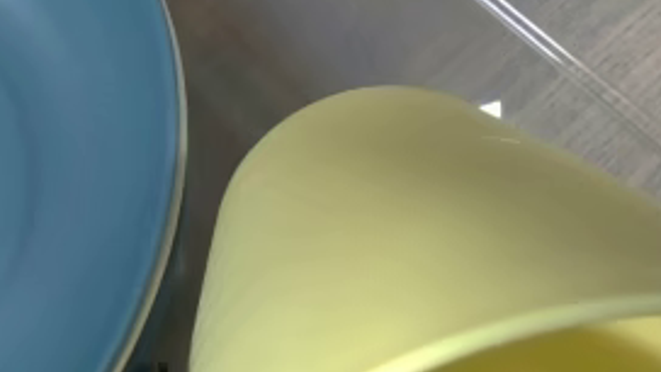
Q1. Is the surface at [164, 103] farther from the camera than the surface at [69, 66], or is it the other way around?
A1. the surface at [69, 66]

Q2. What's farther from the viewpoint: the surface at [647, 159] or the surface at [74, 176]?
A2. the surface at [647, 159]

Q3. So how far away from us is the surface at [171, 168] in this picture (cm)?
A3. 16 cm

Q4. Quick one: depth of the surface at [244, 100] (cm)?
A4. 24 cm

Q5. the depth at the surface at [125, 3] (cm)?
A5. 18 cm

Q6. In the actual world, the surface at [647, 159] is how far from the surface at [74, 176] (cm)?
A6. 16 cm

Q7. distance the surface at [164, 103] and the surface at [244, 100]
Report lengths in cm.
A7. 8 cm

